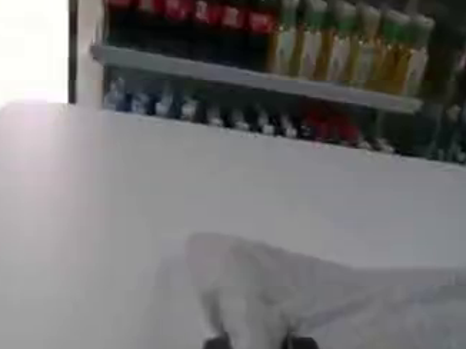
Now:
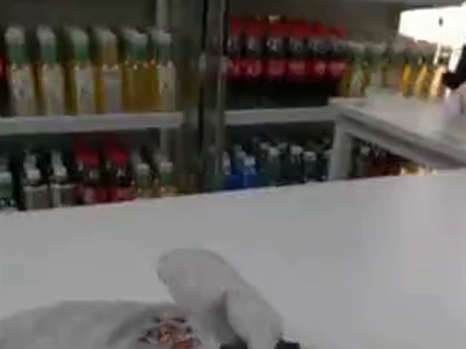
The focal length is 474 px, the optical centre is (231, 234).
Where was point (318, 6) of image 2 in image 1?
out of view
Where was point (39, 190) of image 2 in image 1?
hidden
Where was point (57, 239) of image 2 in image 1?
[408, 179]
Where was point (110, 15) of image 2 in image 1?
out of view
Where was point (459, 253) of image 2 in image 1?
out of view
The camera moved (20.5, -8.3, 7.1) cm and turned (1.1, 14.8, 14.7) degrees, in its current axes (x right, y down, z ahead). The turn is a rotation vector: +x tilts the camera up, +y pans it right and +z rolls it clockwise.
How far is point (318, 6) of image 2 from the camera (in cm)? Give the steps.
Same point in image 1: out of view, so can't triangulate
Depth by eye ≈ 167.1 cm
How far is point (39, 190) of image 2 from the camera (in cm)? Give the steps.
Same point in image 1: hidden, so can't triangulate
Depth by eye ≈ 122.2 cm
